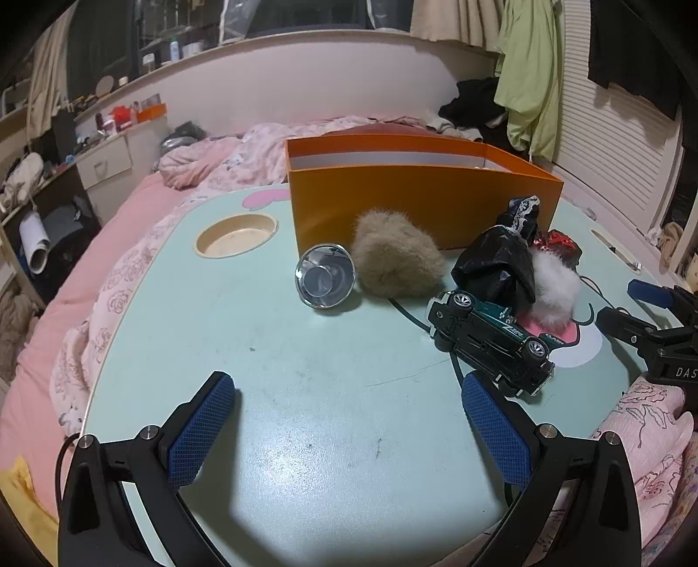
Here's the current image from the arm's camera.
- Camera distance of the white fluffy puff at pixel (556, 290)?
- 123 mm.
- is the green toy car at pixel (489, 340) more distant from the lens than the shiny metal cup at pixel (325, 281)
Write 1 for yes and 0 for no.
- 0
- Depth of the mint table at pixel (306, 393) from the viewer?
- 112 mm.
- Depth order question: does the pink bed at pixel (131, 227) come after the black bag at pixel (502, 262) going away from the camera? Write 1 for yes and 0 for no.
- 1
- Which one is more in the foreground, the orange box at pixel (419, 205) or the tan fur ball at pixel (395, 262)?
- The tan fur ball.
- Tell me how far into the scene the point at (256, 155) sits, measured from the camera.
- 640 mm.
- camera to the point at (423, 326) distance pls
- 140 mm.
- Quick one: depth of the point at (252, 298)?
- 156 mm.
